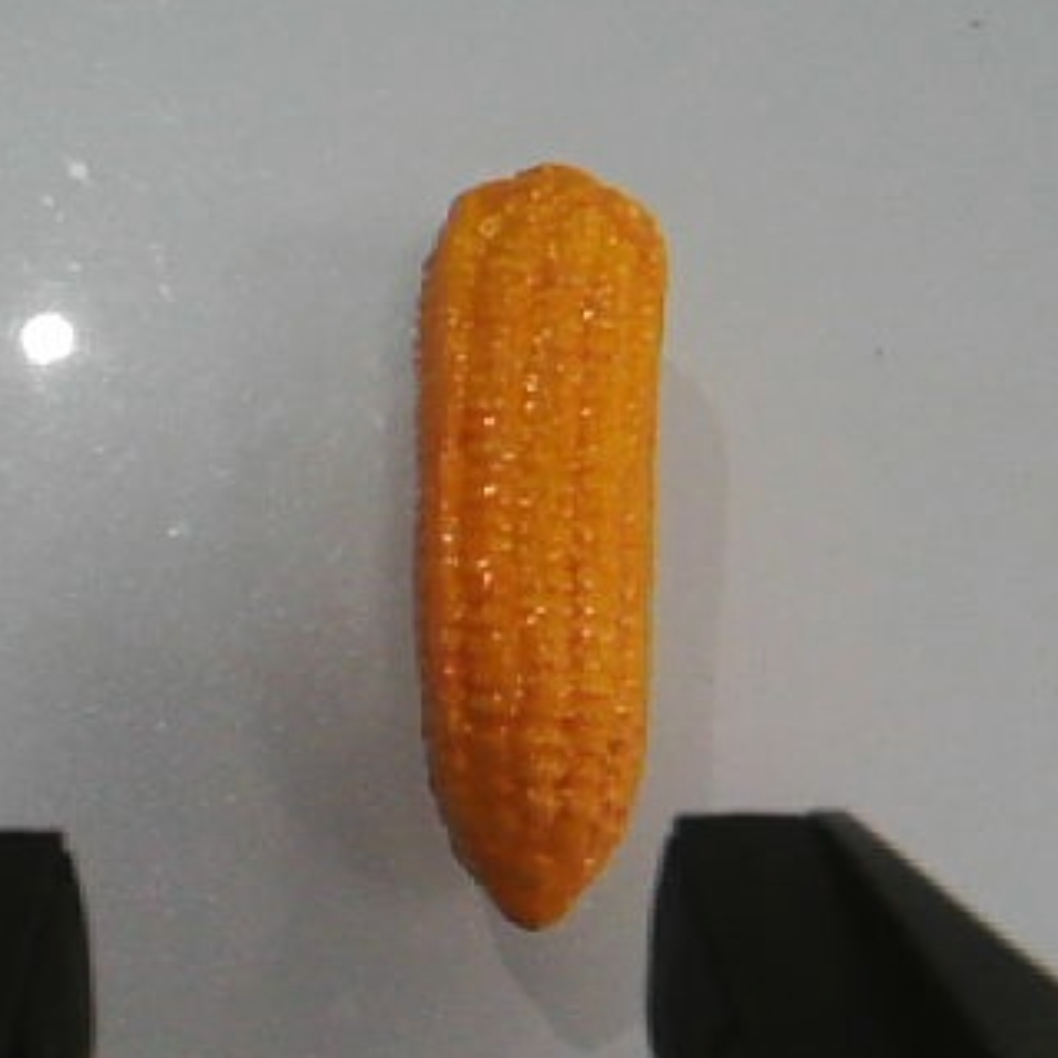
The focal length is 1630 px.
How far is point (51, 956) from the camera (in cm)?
10.0
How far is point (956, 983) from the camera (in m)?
0.086
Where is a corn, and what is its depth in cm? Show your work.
Location: (545, 276)
Endpoints: (515, 919), (548, 167)
Size in the image = sqrt((548 - 515)^2 + (919 - 167)^2) = 753 px
True size: about 13.2 cm
Distance = focal length * true size / size in the image = 1630 * 13.2 / 753 = 28.6 cm
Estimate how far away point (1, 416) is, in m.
0.333
